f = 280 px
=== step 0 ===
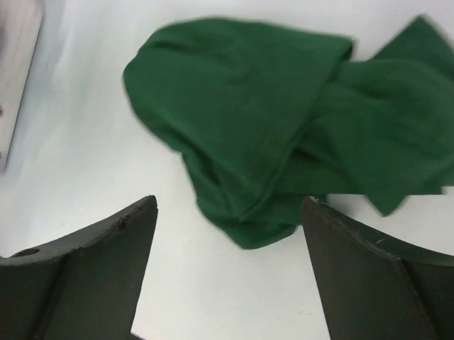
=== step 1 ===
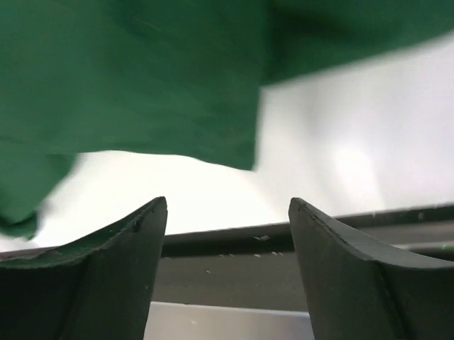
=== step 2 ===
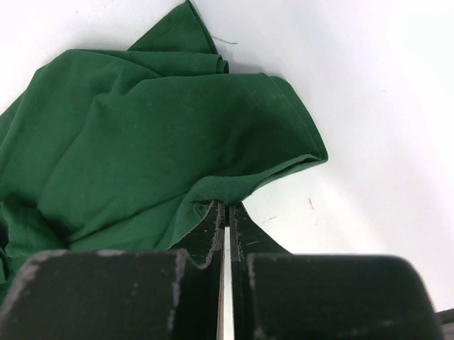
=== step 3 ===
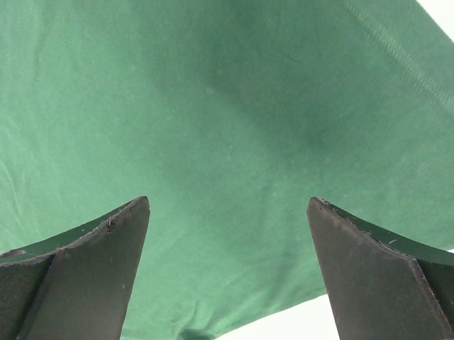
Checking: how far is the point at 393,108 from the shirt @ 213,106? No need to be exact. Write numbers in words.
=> Eleven centimetres
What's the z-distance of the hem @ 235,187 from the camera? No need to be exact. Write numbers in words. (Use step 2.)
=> Fifteen centimetres
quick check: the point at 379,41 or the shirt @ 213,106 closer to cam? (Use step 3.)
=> The point at 379,41
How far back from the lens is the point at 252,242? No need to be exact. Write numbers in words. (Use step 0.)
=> Thirty-one centimetres
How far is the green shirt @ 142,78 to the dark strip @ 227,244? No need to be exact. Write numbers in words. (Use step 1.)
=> Nineteen centimetres
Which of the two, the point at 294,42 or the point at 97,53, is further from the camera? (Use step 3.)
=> The point at 97,53
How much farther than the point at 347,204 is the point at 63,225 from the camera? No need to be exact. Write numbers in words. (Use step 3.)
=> Fourteen centimetres
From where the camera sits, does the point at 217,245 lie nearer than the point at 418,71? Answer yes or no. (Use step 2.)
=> Yes
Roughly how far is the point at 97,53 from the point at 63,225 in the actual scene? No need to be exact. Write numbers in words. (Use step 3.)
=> Twenty-three centimetres
